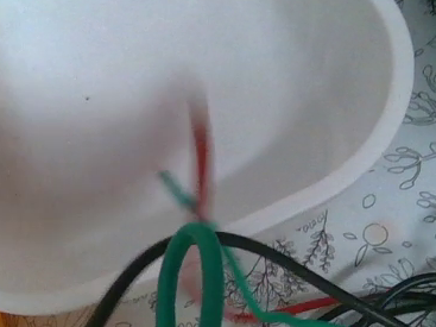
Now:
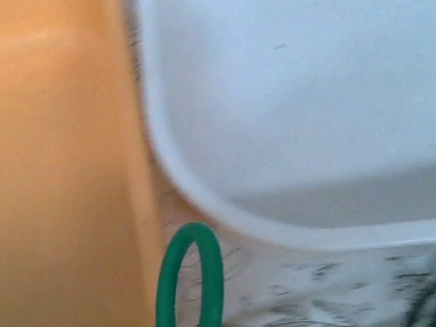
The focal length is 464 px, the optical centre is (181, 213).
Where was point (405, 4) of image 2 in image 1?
[188, 27]
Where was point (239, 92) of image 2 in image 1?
[58, 151]
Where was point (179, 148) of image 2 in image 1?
out of view
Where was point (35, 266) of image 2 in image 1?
out of view
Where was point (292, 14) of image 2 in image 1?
[93, 64]
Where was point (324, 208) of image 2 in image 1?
[147, 239]
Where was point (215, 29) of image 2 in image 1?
[29, 97]
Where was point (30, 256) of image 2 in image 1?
out of view
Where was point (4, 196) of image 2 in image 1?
out of view
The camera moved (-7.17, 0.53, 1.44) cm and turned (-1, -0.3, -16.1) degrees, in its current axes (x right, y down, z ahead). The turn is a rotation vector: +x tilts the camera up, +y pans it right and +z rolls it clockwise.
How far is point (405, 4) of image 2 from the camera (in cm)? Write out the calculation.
Match in image 1: (188, 27)
Lens distortion: small
Corrected for the turn = (188, 27) rotated by (1, 0.3, 16.1) degrees = (243, 27)
Disparity in x = 243 − 405 = -162 px
Pixels from centre = 243 − 181 = 62 px
Depth = (focal length × move right − pixels from centre × move ahead) ÷ disparity = (464 × (-7.17) − 62 × 1.44) ÷ (-162) = (-3326.88 − 89.28) ÷ (-162) = -3416.16 ÷ (-162) = 21.1 cm
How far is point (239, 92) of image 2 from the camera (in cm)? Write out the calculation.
Match in image 1: (58, 151)
Lens distortion: small
Corrected for the turn = (58, 151) rotated by (1, 0.3, 16.1) degrees = (83, 111)
Disparity in x = 83 − 239 = -156 px
Pixels from centre = 83 − 181 = -98 px
Depth = (focal length × move right − pixels from centre × move ahead) ÷ disparity = (464 × (-7.17) − (-98) × 1.44) ÷ (-156) = (-3326.88 − (-141.12)) ÷ (-156) = -3185.76 ÷ (-156) = 20.4 cm
